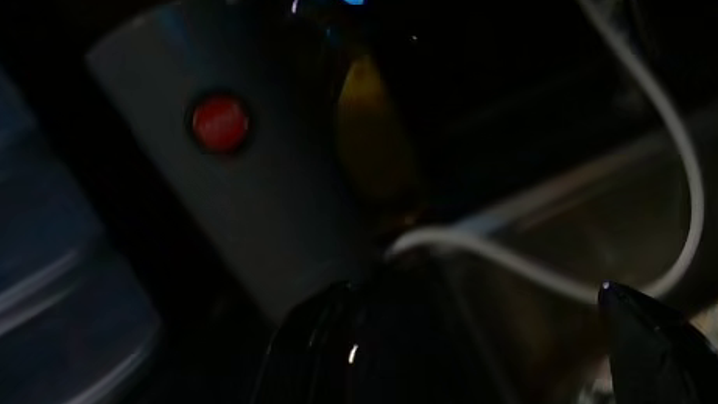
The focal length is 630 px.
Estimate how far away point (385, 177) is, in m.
0.612
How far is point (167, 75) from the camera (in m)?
0.422
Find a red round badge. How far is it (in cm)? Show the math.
Pixel: (220, 120)
Edge pixels: (220, 94), (220, 152)
Size in pixels = 152 - 94 = 58 px
Real size ≈ 4.0 cm
Distance from the camera = focal length · real size / size in pixels = 630 · 4.0 / 58 = 43.4 cm
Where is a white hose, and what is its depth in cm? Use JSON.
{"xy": [525, 267], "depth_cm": 54.5}
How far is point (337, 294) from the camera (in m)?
0.099
